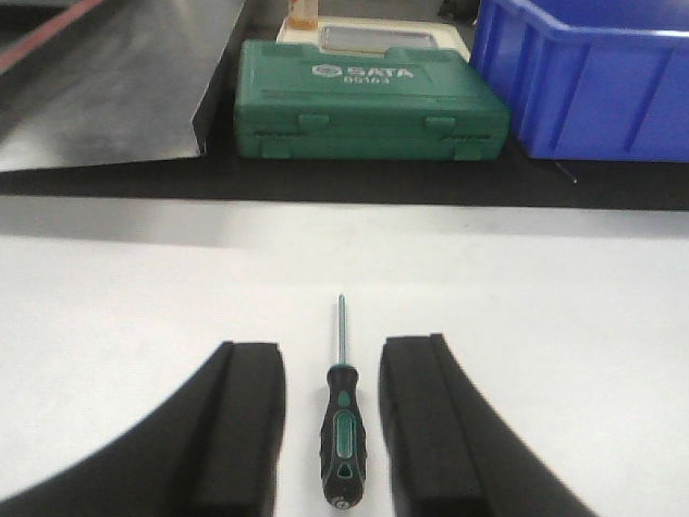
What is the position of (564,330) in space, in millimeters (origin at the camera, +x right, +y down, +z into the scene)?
(207, 67, 520)

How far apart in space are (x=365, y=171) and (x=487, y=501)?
0.622 m

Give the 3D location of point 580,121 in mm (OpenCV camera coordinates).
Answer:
(295, -172, 679)

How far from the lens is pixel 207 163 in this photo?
65.4 centimetres

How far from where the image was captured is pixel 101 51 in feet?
2.896

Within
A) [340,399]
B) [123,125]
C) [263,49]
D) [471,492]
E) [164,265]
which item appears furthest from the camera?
[263,49]

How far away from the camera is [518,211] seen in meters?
0.682

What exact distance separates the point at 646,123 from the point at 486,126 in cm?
20.4

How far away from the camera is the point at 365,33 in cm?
112.3

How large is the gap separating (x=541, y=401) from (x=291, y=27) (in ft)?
3.113

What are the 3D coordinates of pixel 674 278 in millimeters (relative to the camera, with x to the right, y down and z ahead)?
(356, 21, 597)

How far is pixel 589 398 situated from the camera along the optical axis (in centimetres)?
45.8

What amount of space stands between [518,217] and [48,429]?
541 millimetres

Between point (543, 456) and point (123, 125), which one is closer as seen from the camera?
point (543, 456)

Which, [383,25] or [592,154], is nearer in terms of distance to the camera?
[592,154]

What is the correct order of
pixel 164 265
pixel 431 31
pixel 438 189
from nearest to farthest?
pixel 164 265
pixel 438 189
pixel 431 31

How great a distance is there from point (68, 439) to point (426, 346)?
1.210ft

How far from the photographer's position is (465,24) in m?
1.319

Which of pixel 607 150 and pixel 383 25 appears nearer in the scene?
pixel 607 150

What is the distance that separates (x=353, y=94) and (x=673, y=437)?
482 mm

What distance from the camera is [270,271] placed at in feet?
1.811

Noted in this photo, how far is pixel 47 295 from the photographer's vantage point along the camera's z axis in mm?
499

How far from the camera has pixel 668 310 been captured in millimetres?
554
